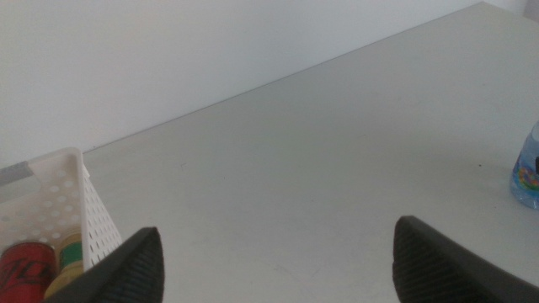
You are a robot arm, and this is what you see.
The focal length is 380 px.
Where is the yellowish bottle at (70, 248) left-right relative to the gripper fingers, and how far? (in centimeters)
left: 22.3cm
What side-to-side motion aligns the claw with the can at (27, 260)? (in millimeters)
left: 259mm
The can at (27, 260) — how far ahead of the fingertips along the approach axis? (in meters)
0.236m
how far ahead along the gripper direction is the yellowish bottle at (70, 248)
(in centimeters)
25.5cm
